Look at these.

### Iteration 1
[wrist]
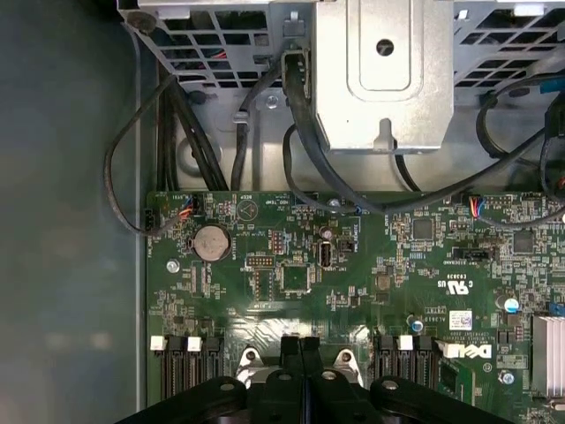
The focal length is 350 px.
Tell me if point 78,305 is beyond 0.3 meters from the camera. No
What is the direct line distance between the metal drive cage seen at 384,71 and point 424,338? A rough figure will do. 0.14 meters
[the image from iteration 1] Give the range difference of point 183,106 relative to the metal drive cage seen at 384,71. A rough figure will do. 0.09 meters
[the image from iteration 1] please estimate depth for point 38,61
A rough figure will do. 0.12 meters

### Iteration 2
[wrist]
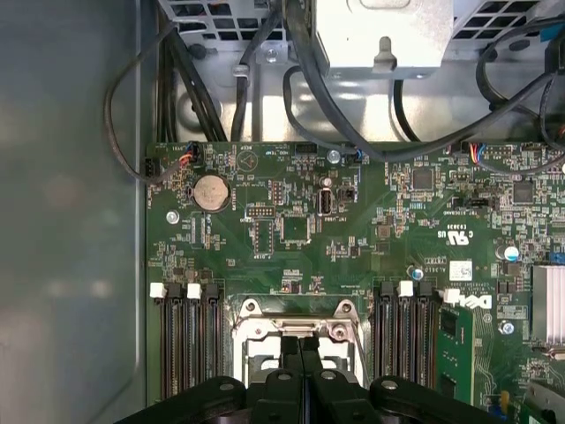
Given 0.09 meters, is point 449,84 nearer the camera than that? No
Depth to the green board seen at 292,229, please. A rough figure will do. 0.21 meters
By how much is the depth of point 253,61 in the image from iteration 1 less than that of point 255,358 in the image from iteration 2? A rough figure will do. 0.03 meters
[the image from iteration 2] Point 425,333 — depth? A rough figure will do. 0.20 meters

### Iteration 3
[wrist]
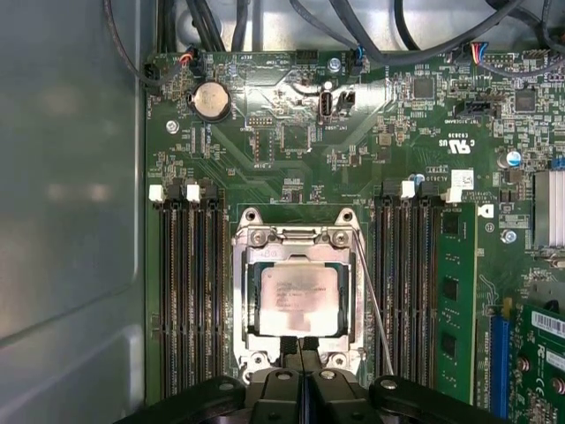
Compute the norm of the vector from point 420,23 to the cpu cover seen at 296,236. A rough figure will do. 0.15 meters
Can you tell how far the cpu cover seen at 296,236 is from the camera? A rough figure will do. 0.20 meters

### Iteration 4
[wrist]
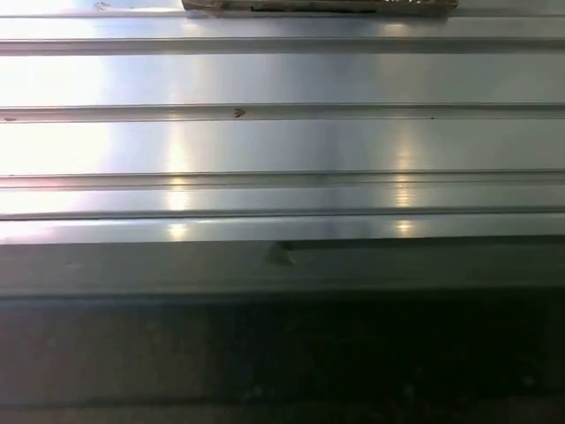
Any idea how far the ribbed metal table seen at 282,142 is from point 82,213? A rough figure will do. 0.13 meters
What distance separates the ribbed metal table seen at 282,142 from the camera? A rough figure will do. 0.21 meters

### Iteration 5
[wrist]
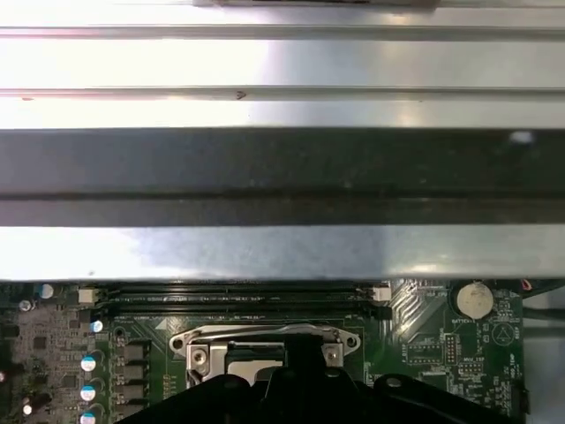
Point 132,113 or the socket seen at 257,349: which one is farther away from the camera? Point 132,113
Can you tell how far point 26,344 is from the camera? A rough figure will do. 0.19 meters

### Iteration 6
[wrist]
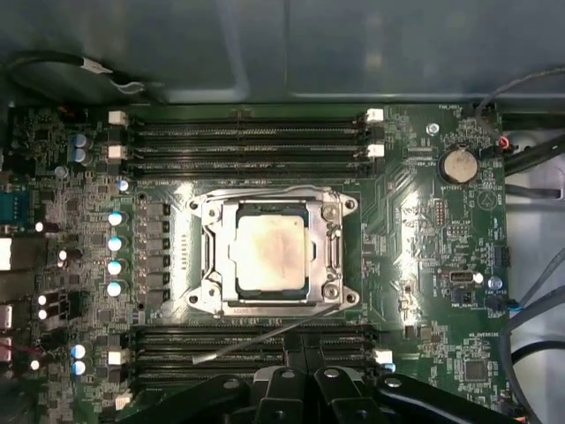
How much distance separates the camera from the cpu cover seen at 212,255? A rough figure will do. 0.21 meters
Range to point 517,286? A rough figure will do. 0.22 meters
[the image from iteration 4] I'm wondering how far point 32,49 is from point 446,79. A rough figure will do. 0.25 meters
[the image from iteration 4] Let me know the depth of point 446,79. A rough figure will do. 0.21 meters
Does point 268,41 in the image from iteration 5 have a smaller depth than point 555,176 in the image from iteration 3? No
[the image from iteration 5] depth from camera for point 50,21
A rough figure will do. 0.21 meters
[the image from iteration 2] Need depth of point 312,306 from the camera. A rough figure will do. 0.20 meters
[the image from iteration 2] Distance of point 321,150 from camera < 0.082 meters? No
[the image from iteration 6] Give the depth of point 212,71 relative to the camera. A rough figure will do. 0.19 meters
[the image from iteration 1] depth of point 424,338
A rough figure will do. 0.19 meters
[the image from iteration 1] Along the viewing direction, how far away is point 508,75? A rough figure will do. 0.19 meters
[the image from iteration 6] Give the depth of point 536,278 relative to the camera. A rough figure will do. 0.22 meters
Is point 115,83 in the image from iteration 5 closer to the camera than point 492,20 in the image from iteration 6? No
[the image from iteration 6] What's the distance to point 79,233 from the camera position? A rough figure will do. 0.21 meters
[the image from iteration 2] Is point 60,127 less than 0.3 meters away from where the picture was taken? Yes
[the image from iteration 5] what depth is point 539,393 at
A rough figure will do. 0.20 meters
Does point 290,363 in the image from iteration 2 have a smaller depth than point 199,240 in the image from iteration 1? Yes
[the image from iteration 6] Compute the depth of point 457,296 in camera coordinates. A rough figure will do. 0.21 meters
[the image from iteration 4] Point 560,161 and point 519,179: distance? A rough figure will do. 0.03 meters
